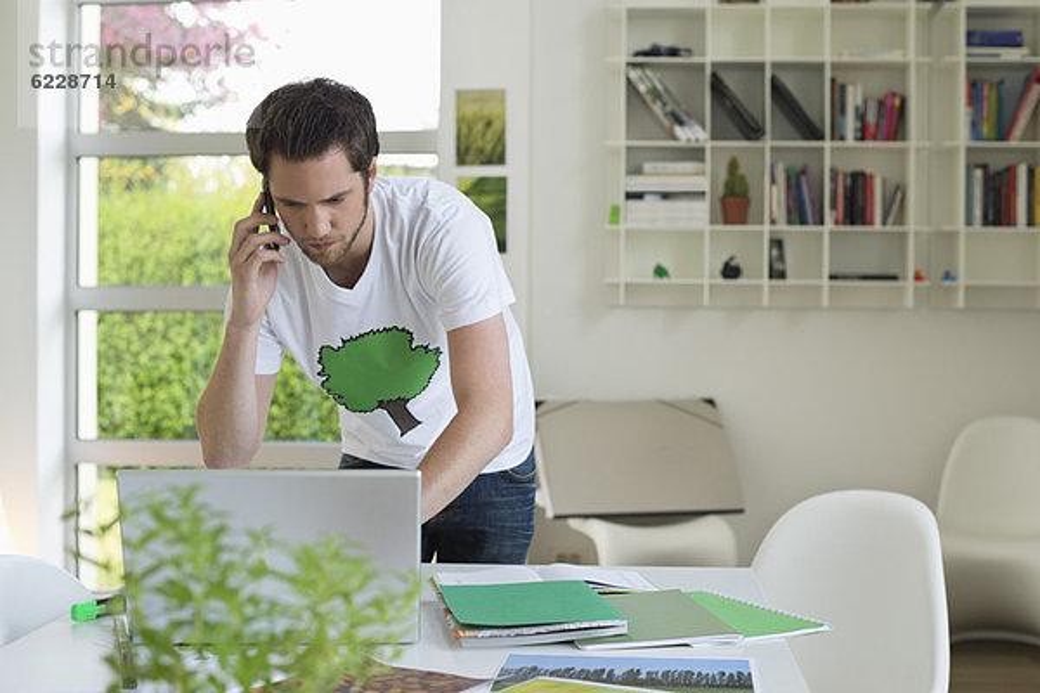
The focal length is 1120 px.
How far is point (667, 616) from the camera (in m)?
1.465
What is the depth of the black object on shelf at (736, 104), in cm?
411.7
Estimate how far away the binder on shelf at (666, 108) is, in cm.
411.3
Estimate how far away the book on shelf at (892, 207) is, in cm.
412.5
